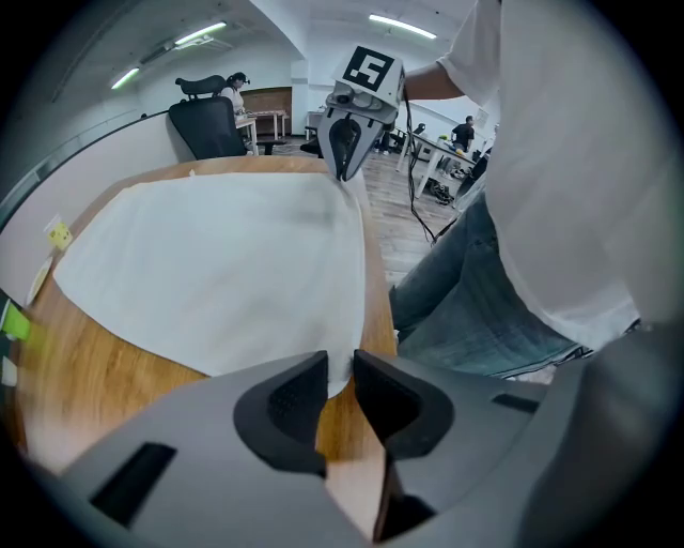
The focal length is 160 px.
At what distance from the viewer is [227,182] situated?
0.23 m

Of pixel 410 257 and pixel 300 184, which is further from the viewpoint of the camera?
pixel 410 257

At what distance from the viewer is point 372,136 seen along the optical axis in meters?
0.19

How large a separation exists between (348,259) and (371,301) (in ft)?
0.17

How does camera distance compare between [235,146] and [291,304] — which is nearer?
[291,304]

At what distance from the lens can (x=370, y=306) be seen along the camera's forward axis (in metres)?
0.14

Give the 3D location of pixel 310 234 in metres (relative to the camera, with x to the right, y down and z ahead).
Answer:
(-0.035, -0.044, 0.182)

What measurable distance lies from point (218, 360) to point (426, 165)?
16.212 feet

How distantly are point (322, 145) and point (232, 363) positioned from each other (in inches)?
11.66

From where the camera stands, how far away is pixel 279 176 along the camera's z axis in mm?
265

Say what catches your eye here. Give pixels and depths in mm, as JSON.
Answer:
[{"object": "towel", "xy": [224, 268], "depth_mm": 137}]

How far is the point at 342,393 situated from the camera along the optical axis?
3.80 inches

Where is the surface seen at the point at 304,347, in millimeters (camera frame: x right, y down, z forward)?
(-27, 55, 110)

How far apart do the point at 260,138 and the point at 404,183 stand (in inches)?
141.75

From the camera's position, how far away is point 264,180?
249mm

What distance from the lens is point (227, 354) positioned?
0.10 meters

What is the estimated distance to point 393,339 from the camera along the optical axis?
0.13 meters
